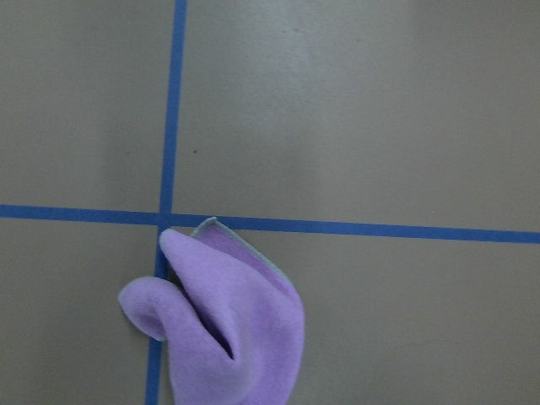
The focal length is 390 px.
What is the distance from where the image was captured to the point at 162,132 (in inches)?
12.57

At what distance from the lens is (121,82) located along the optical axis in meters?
0.320

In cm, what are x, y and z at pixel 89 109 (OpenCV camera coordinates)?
(-14.7, -7.5, 31.6)

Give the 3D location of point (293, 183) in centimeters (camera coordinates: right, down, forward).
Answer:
(1.8, -1.5, 32.5)

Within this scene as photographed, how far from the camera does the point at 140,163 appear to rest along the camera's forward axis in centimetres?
31.6

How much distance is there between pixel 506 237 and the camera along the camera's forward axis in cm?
33.7

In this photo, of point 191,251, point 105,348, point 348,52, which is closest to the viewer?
point 191,251

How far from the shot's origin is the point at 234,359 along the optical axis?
21.3cm

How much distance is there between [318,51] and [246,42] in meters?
0.062

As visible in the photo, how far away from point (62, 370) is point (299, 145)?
0.842 ft

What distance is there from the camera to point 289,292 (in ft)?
1.015

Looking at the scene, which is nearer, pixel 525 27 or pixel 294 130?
pixel 294 130

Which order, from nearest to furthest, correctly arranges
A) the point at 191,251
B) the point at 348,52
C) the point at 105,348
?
the point at 191,251
the point at 105,348
the point at 348,52

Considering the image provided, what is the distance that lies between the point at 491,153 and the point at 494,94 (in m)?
0.054

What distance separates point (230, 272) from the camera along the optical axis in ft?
0.829

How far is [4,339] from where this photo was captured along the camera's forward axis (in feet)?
0.971

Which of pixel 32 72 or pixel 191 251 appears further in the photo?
pixel 32 72

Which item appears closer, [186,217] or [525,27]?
[186,217]

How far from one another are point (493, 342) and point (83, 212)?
354 millimetres

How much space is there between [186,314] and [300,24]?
10.08 inches

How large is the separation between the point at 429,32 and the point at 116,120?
28.1 centimetres

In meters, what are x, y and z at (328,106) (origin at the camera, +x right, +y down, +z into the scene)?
(0.049, -0.081, 0.333)

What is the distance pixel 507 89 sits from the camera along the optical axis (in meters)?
0.349
